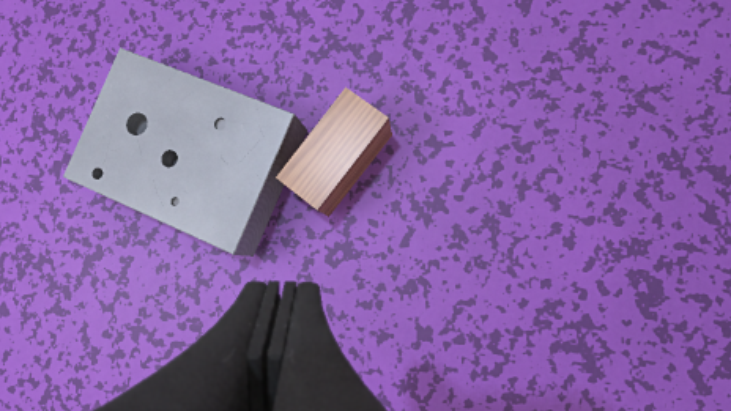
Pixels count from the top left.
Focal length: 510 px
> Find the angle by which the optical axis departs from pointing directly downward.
approx. 9 degrees
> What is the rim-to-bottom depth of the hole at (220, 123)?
approx. 3 millimetres
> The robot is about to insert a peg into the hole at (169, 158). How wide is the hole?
approx. 10 millimetres
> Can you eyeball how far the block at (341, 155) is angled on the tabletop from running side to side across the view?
approx. 52 degrees
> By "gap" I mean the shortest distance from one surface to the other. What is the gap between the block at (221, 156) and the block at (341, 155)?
approx. 5 millimetres
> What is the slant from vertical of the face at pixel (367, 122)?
approx. 90 degrees
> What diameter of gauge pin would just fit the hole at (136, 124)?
approx. 13 millimetres
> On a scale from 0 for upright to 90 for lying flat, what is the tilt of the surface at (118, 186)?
approx. 90 degrees
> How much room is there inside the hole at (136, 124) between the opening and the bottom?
approx. 10 millimetres
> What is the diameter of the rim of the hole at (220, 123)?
approx. 7 millimetres
